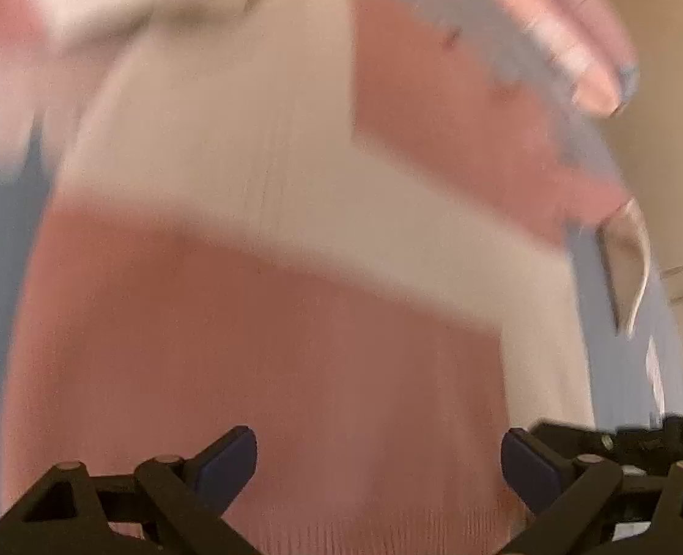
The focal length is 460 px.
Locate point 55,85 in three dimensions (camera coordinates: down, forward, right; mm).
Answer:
(-92, 167, -134)

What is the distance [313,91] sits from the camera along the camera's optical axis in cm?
26.6

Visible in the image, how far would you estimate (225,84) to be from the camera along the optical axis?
222 millimetres

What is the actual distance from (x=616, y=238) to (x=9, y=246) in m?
0.66

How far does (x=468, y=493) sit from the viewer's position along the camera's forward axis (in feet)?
0.75

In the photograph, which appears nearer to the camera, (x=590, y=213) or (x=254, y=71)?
(x=254, y=71)

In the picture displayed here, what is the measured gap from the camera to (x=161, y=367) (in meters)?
0.15

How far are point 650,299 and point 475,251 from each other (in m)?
0.62

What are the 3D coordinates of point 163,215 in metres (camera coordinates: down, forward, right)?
(-0.027, 0.177, -0.074)

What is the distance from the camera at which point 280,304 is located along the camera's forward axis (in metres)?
0.20

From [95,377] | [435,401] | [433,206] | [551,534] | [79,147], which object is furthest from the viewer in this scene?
[433,206]

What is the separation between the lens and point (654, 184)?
1.37 m

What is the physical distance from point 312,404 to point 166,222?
0.10m

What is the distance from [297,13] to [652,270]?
88.9 cm

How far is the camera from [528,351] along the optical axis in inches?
12.67

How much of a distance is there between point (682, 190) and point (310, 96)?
5.309 feet

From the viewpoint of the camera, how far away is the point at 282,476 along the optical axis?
0.553 feet

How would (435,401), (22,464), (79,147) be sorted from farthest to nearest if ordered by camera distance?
1. (435,401)
2. (79,147)
3. (22,464)

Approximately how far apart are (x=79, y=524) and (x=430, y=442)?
0.19 metres

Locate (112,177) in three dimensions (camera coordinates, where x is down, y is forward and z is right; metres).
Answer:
(-0.042, 0.167, -0.094)

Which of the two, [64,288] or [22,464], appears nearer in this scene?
[22,464]

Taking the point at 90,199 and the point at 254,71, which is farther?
the point at 254,71

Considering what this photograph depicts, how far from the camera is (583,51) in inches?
33.74
